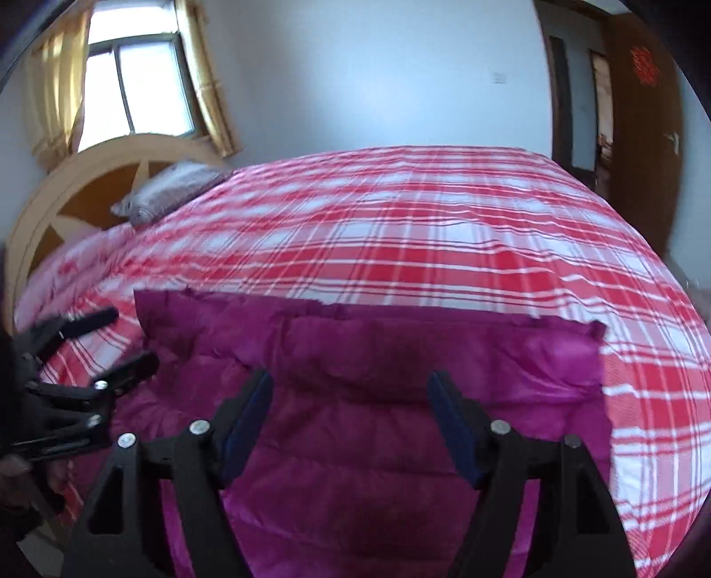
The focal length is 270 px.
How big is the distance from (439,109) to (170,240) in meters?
1.928

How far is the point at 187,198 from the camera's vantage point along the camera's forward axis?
1.063 metres

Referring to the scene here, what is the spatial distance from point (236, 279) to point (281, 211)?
0.267m

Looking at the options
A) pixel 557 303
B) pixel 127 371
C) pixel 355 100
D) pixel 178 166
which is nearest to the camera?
pixel 127 371

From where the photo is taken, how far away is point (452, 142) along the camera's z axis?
167.6 cm

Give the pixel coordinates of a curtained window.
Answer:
[133,80]

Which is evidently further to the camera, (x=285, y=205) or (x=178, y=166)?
(x=178, y=166)

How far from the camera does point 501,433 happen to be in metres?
0.069

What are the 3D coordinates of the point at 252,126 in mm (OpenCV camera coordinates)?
(-848, -1579, 1949)

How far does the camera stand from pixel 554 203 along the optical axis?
1.384 feet

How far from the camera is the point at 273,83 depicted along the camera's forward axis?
1.654 meters

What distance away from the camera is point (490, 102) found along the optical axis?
136.9 cm

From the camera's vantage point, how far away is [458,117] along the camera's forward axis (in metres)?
1.534

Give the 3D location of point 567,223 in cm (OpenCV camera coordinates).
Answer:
(39.5, -14.3, 35.4)

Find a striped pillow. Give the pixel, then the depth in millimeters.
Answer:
(173, 190), 1015 millimeters

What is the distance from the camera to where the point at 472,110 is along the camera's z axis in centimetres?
145.9

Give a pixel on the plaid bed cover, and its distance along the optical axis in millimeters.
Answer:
(400,222), 427 millimeters

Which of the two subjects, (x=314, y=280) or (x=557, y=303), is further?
(x=314, y=280)

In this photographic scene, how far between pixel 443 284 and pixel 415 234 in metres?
0.124

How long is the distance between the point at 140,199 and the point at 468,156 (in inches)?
54.17

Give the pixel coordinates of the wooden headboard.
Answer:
(66, 190)
